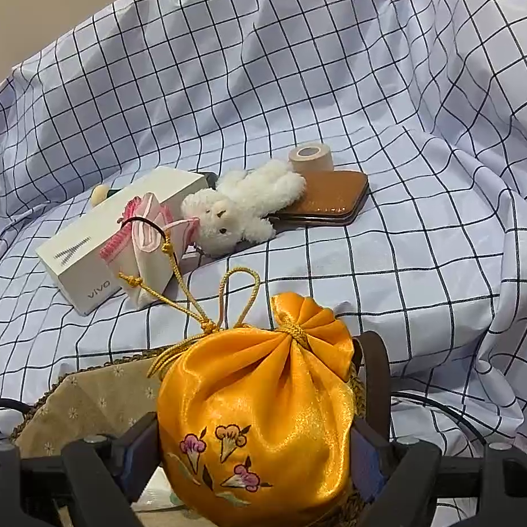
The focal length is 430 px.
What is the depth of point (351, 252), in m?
0.334
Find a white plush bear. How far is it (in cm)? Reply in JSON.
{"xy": [231, 213], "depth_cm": 35.2}
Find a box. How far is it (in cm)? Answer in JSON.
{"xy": [70, 256], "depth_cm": 37.3}
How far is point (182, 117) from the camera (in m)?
0.580
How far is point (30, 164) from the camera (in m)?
0.556
